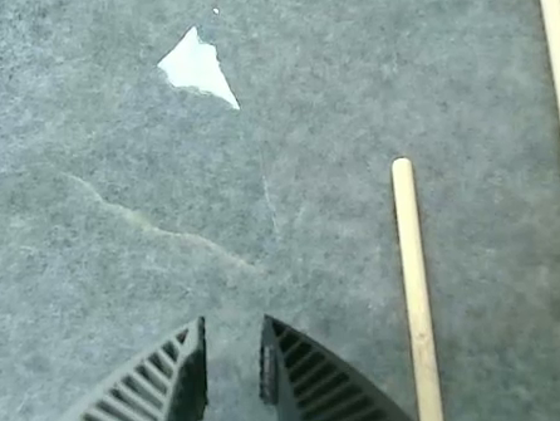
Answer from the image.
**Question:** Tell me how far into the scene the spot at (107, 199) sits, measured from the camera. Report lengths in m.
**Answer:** 0.160 metres

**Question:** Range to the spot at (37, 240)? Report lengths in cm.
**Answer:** 15.6 centimetres

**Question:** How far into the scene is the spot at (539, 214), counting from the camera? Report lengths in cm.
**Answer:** 16.0 centimetres

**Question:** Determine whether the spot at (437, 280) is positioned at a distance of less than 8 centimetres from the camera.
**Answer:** no

